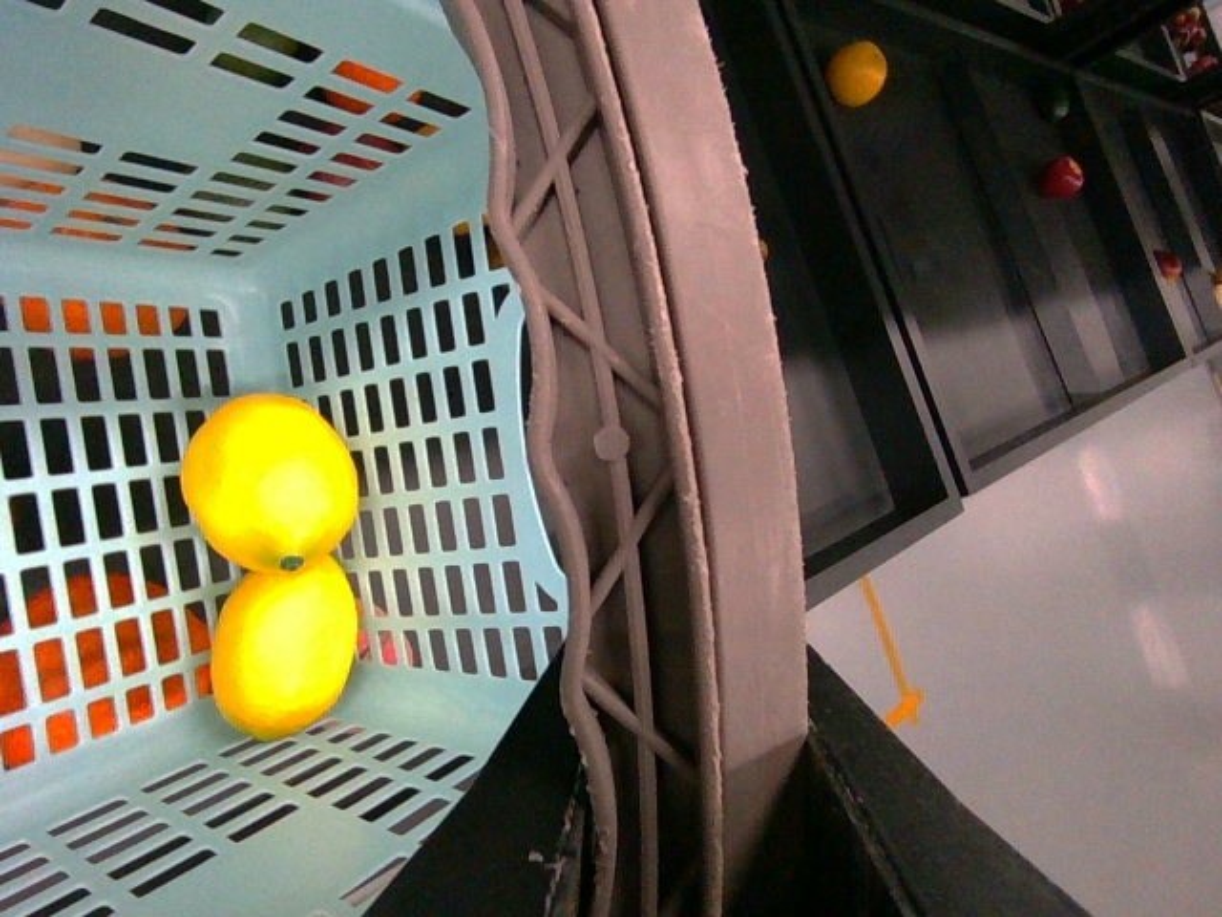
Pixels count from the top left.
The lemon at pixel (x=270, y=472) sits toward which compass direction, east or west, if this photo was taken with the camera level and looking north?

west

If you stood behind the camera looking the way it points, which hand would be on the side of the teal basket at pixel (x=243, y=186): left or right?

left

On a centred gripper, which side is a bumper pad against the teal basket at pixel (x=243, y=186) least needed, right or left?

right

